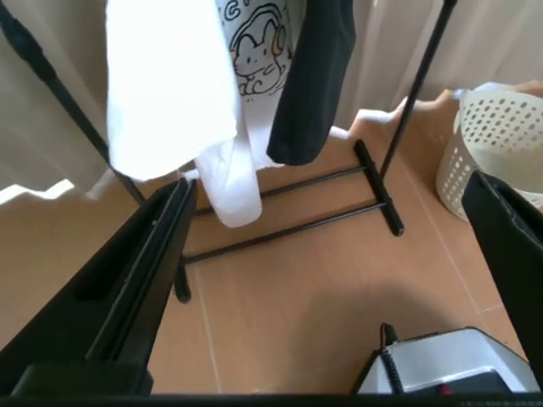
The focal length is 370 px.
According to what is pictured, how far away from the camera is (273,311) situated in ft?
3.78

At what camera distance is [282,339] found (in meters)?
1.11

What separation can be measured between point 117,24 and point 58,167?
3.569 feet

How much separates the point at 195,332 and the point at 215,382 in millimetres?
158

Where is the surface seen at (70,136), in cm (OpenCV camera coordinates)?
(-61.8, -21.0, 118.7)

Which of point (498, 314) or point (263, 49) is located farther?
point (498, 314)

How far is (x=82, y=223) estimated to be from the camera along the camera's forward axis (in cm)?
134.8

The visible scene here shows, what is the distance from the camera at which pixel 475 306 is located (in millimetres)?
1109

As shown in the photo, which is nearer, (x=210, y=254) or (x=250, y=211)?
(x=250, y=211)

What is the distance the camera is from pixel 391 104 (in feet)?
4.56

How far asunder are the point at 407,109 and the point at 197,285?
83.1cm

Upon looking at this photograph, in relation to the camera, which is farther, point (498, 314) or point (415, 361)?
point (498, 314)

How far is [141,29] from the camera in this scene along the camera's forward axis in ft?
1.28

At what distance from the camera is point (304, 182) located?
134.1cm

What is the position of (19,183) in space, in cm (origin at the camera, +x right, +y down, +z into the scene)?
(-85.9, -6.9, 132.8)

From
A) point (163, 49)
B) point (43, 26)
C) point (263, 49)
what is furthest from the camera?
point (43, 26)

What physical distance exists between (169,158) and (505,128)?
1.19 m

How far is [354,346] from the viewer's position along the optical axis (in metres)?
1.08

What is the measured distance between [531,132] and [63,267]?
1.62m

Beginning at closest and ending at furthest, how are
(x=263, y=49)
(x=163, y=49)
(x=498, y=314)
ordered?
(x=163, y=49), (x=263, y=49), (x=498, y=314)

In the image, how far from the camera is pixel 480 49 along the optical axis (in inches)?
48.35

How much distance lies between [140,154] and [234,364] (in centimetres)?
79.5

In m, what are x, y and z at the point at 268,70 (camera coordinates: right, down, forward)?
(-0.004, -0.259, 0.714)
